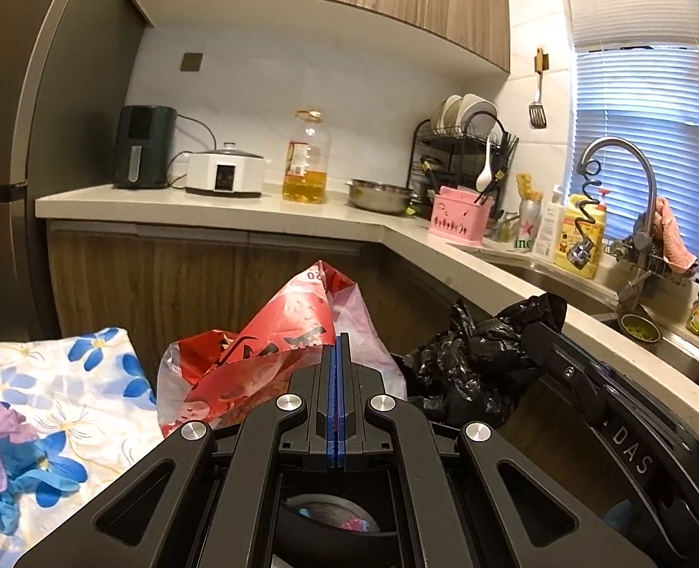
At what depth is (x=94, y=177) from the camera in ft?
2.50

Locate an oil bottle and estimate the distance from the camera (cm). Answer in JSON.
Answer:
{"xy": [305, 160], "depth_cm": 97.8}

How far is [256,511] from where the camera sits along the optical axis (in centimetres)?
4.5

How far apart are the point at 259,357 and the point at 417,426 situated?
7.7 cm

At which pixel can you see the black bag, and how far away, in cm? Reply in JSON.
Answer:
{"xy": [475, 356], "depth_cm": 16.4}

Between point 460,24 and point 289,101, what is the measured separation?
791 millimetres

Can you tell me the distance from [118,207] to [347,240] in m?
0.60

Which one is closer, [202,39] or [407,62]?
[202,39]

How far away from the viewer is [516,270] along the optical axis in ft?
2.55

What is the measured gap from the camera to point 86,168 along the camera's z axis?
2.280 ft

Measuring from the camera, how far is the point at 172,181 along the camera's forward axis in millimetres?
976

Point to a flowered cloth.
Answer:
(65, 401)

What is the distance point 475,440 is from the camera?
6.6 centimetres

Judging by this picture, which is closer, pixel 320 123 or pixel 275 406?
pixel 275 406

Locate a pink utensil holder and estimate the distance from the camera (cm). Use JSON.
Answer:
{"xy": [460, 215], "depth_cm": 74.9}

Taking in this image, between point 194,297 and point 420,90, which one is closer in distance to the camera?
point 194,297

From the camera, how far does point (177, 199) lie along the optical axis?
681 millimetres

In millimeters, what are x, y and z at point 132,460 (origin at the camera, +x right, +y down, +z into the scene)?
(-198, 168, 192)

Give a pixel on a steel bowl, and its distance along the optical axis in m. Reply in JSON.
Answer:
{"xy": [380, 196], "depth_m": 1.095}

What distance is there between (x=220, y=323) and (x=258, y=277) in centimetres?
16.7

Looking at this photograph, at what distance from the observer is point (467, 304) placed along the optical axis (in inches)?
19.12

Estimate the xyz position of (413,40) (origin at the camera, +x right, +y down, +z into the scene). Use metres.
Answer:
(0.266, -0.949, 0.897)
